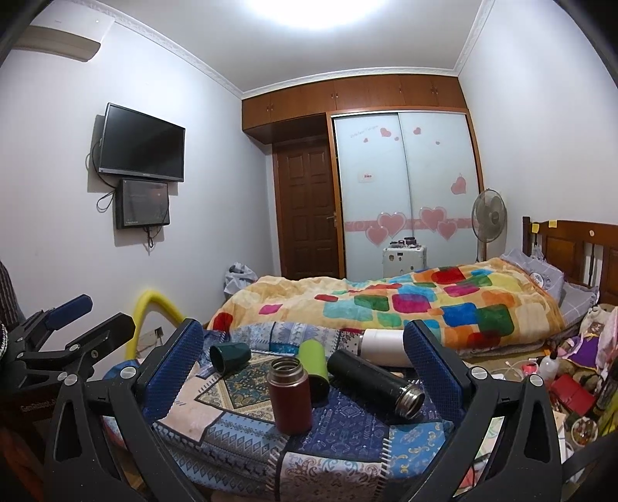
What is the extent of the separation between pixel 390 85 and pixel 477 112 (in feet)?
3.111

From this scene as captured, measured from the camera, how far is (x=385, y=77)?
189.3 centimetres

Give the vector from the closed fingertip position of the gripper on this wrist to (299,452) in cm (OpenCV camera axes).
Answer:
(-0.5, 24.3, 12.7)

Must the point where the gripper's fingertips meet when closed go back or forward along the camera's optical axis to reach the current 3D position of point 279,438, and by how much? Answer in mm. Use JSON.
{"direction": "forward", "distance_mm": 158}

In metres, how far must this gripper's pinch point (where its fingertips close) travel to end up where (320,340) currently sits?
0.658

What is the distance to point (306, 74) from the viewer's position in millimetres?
2052

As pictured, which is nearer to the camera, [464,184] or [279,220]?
[464,184]

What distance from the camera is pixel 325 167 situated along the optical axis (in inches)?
112.23

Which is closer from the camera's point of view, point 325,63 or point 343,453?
point 343,453

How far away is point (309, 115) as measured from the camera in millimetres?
2210

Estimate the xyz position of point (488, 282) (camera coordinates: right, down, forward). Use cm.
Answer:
(87.1, 12.0, 86.4)

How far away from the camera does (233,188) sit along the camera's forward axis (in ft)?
7.580

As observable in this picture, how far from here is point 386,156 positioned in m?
2.093

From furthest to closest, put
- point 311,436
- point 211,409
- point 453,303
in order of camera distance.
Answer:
point 453,303
point 211,409
point 311,436

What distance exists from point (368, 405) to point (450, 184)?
89.27 inches

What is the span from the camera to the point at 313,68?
1935 millimetres

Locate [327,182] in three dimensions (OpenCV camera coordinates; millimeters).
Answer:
(318, -916, 2866)

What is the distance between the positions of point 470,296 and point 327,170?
2408 mm

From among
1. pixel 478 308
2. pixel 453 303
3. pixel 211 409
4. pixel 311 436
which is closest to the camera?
pixel 311 436

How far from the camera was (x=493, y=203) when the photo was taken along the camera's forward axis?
4.580 feet

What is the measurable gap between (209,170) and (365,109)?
1637 mm

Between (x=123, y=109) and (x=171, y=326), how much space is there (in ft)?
4.826

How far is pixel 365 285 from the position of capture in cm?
130.2

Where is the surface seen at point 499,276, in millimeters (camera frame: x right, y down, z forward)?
(959, 99, 868)

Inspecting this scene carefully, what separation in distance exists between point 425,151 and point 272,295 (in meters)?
1.997

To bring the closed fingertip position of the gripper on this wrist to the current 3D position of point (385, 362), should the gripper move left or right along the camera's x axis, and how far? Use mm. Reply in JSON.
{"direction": "right", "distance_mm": 174}
